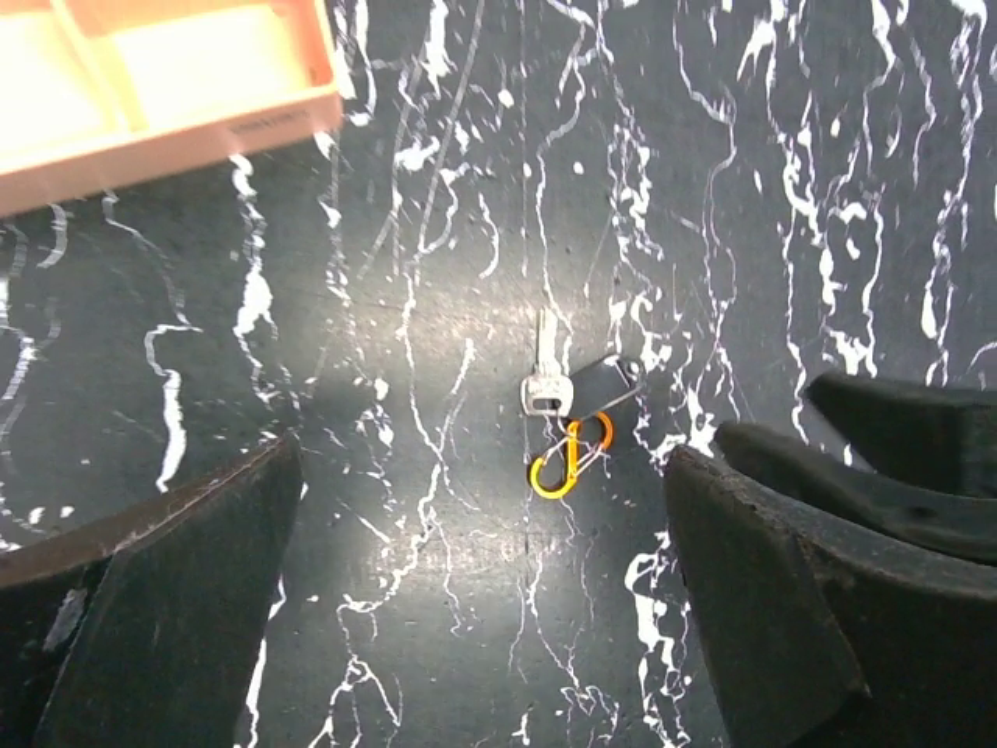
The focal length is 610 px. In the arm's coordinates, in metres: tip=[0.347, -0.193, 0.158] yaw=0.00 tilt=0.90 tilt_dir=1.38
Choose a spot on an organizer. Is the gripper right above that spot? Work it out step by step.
Organizer: pixel (109, 102)
Where the gripper would land: (414, 420)
Gap right in the image ≈ -0.117 m
Gap up in the image ≈ 0.121 m
Image right, in the arm's axes = (cos(yaw), sin(yaw)) = (cos(0.00), sin(0.00)) = (1.000, 0.000)
Image up, in the arm's axes = (-sin(yaw), cos(yaw)) = (0.000, 1.000)
Move = gap right × image right + gap up × image up = -0.117 × (1.000, 0.000) + 0.121 × (0.000, 1.000) = (-0.117, 0.121) m
New position = tip + move = (0.347, -0.193) + (-0.117, 0.121) = (0.230, -0.072) m
Length of the move = √((-0.117)² + 0.121²) = 0.168 m
Lined up (within 0.02 m)? 0.168 ≥ 0.02, so no
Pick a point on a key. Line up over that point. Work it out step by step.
Key: pixel (546, 390)
Where the gripper would land: (414, 420)
Gap right in the image ≈ 0.064 m
Gap up in the image ≈ 0.015 m
Image right, in the arm's axes = (cos(yaw), sin(yaw)) = (cos(0.00), sin(0.00)) = (1.000, 0.000)
Image up, in the arm's axes = (-sin(yaw), cos(yaw)) = (0.000, 1.000)
Move = gap right × image right + gap up × image up = 0.064 × (1.000, 0.000) + 0.015 × (0.000, 1.000) = (0.064, 0.015) m
New position = tip + move = (0.347, -0.193) + (0.064, 0.015) = (0.411, -0.178) m
Length of the move = √(0.064² + 0.015²) = 0.066 m
Lined up already (within 0.02 m)? 0.066 ≥ 0.02, so no
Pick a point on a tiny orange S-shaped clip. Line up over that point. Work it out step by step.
Tiny orange S-shaped clip: pixel (572, 466)
Where the gripper would land: (414, 420)
Gap right in the image ≈ 0.077 m
Gap up in the image ≈ -0.023 m
Image right, in the arm's axes = (cos(yaw), sin(yaw)) = (cos(0.00), sin(0.00)) = (1.000, 0.000)
Image up, in the arm's axes = (-sin(yaw), cos(yaw)) = (0.000, 1.000)
Move = gap right × image right + gap up × image up = 0.077 × (1.000, 0.000) + (-0.023) × (0.000, 1.000) = (0.077, -0.023) m
New position = tip + move = (0.347, -0.193) + (0.077, -0.023) = (0.424, -0.216) m
Length of the move = √(0.077² + (-0.023)²) = 0.080 m
Lined up already (within 0.02 m)? 0.080 ≥ 0.02, so no
